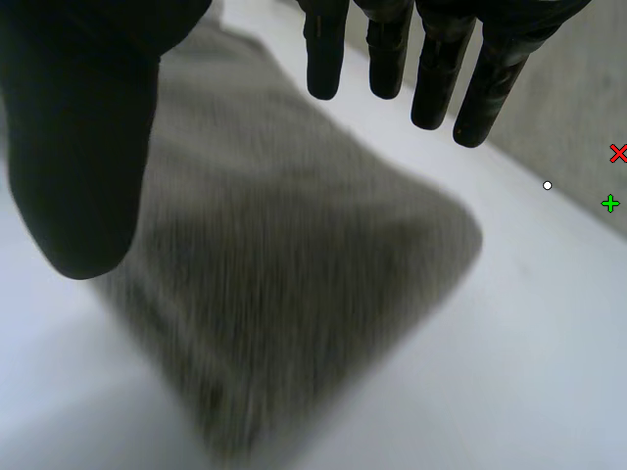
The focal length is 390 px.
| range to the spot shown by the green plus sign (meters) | 0.547 |
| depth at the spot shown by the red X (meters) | 0.531 |
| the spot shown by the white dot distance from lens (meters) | 0.593 |
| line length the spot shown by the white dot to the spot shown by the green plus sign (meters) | 0.084 |
